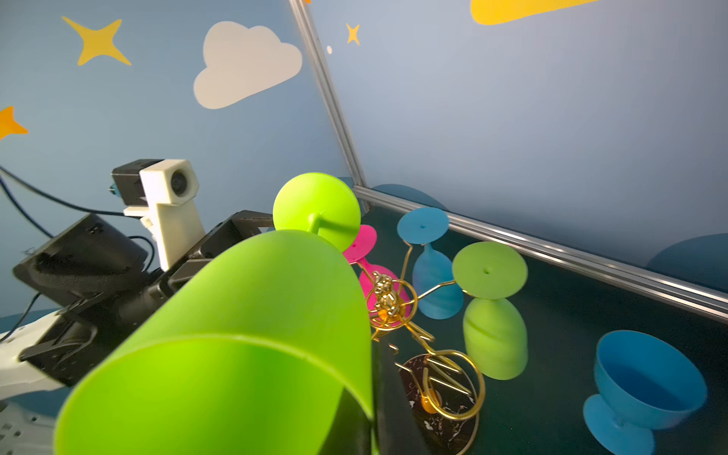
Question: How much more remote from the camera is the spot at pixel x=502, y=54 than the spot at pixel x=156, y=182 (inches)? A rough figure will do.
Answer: 10 inches

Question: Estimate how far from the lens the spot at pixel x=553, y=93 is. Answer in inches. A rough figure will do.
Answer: 17 inches

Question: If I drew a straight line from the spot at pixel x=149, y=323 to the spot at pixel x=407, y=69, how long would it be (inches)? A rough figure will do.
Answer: 25 inches

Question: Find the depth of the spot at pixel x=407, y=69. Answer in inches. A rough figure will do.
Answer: 24 inches

